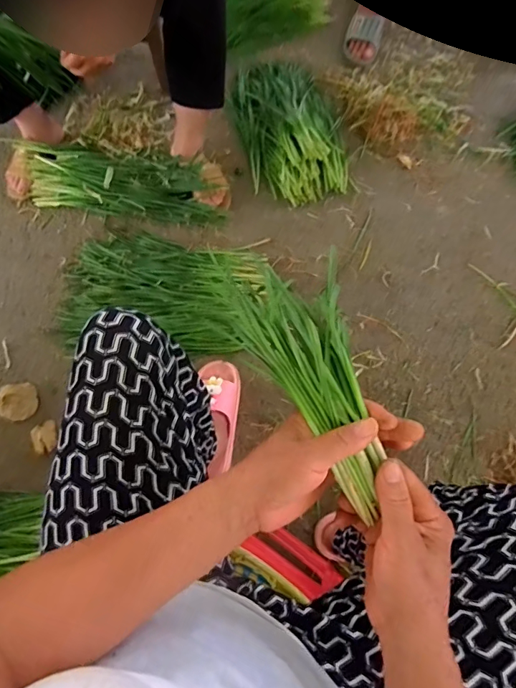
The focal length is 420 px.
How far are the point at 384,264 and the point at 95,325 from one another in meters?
0.711

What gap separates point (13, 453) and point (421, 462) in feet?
2.591

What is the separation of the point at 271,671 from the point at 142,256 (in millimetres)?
829

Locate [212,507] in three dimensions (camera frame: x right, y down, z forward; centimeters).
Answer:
(-3.3, 11.7, 30.0)

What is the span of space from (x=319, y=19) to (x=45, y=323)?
1.214 metres

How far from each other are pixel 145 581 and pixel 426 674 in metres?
0.189

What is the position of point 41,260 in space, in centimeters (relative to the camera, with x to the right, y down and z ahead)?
(-51.4, -19.9, 99.4)

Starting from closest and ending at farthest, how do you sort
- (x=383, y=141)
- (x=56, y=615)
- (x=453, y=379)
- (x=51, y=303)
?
(x=56, y=615) < (x=453, y=379) < (x=51, y=303) < (x=383, y=141)

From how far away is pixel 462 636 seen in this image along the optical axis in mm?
345

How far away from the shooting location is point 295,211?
1.019m

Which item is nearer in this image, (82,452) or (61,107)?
(82,452)

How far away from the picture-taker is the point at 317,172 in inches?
39.47

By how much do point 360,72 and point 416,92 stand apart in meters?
0.175

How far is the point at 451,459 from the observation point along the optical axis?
79.6 cm

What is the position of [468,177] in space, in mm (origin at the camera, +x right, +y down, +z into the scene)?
(529, -419, 1051)

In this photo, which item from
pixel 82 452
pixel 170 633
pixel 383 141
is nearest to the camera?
pixel 170 633

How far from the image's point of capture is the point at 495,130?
1.106 metres

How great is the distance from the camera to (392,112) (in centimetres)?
107.7

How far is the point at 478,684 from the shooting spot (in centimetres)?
32.8

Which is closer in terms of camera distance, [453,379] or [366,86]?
[453,379]

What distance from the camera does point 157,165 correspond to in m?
1.040

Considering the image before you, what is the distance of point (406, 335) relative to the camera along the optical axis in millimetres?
891
